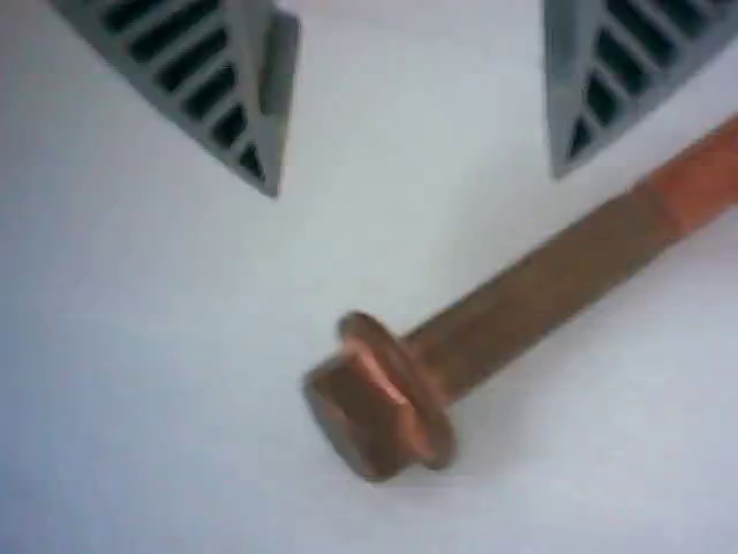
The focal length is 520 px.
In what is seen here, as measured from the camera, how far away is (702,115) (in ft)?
0.507

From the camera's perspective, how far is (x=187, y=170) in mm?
145

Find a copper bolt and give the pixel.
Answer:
(506, 305)
